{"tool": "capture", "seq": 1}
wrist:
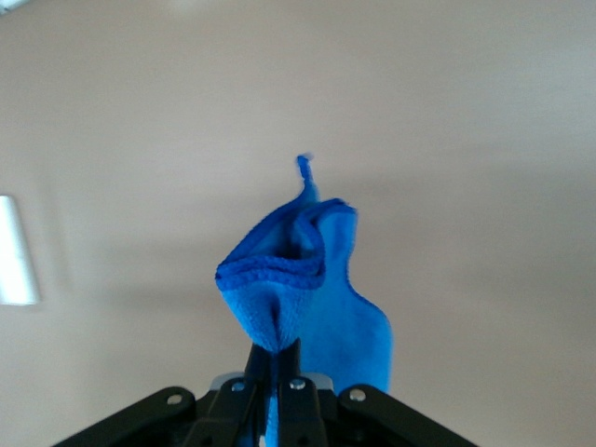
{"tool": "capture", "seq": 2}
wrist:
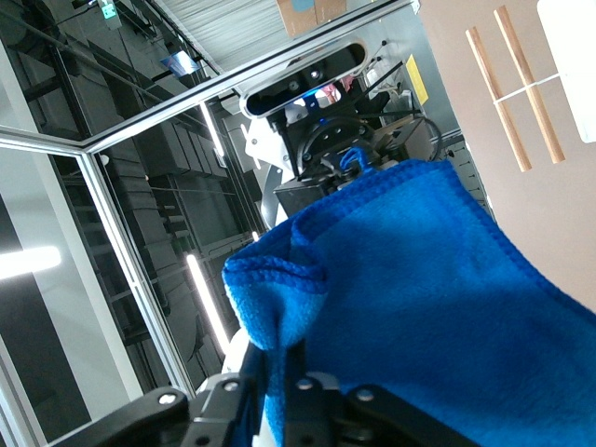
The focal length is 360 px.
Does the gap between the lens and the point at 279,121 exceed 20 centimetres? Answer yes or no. yes
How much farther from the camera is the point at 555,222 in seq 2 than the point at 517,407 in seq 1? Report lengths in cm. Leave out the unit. 27.7
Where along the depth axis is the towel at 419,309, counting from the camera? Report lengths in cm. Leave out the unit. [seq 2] 15.2
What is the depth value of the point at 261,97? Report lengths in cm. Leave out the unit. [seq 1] 48.4
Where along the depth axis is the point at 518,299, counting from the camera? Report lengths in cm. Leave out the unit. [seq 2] 15.2
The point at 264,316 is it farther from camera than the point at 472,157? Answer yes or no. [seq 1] no
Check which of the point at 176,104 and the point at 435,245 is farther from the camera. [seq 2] point at 176,104
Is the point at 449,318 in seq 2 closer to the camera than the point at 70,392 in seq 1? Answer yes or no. yes
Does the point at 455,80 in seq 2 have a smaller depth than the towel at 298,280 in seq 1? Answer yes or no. no
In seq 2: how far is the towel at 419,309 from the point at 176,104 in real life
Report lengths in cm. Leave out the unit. 108.5
